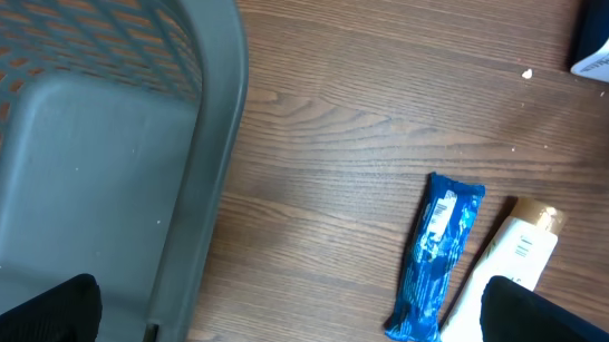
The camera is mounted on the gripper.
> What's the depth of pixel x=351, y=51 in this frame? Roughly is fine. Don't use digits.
Forty-two centimetres.
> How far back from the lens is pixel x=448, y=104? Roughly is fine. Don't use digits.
Forty-two centimetres.
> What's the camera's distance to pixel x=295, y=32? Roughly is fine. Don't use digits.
Forty-two centimetres.
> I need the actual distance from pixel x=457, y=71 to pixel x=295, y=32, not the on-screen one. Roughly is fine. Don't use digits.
Nineteen centimetres.
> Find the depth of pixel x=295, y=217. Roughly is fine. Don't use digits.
Forty-one centimetres.
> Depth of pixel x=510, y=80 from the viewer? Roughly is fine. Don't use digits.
Forty-three centimetres.
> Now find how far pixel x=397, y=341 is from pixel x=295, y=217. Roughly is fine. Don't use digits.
Eighteen centimetres.
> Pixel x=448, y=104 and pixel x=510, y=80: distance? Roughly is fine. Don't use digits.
Eight centimetres.
